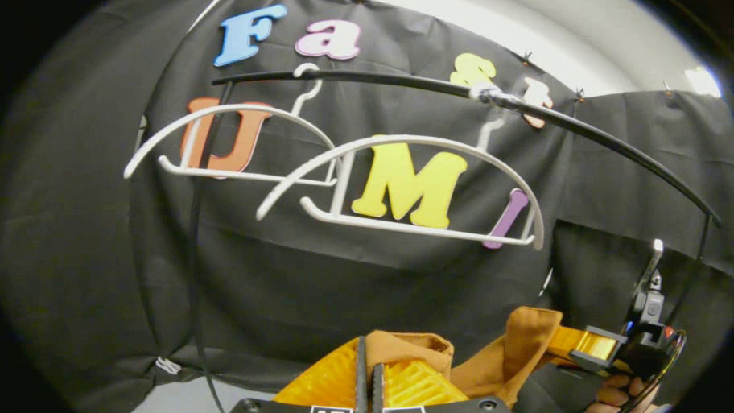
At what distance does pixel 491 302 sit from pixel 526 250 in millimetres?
259

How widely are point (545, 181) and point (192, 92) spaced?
50.49 inches

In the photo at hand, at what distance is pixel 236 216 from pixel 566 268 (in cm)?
117.5

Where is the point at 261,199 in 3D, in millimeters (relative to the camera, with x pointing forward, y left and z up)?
(720, 311, 29)

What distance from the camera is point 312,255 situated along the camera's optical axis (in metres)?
0.755

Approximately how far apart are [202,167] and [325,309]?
0.647 meters

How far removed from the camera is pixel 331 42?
696 mm

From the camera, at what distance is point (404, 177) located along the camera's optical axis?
78.8 centimetres

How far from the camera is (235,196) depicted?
0.702m

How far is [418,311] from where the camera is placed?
2.723ft

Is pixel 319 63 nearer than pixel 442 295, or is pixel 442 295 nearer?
pixel 319 63

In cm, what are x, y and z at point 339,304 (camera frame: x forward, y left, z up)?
(78.4, 9.3, -36.4)

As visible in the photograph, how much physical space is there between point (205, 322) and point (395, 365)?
3.180ft

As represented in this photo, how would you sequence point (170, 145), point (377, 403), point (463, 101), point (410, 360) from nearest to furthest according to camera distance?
point (377, 403) < point (410, 360) < point (170, 145) < point (463, 101)

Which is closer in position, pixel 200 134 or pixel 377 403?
pixel 377 403

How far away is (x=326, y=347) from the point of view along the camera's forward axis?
2.643 ft

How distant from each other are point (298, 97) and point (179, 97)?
424mm

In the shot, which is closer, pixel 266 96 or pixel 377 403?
pixel 377 403

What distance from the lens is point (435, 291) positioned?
32.70 inches

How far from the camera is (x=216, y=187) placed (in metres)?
0.685

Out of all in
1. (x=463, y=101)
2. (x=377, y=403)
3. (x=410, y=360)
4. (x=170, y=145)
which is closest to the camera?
(x=377, y=403)

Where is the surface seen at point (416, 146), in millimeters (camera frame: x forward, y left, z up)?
(784, -155, 215)

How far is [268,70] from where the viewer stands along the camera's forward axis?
0.676m
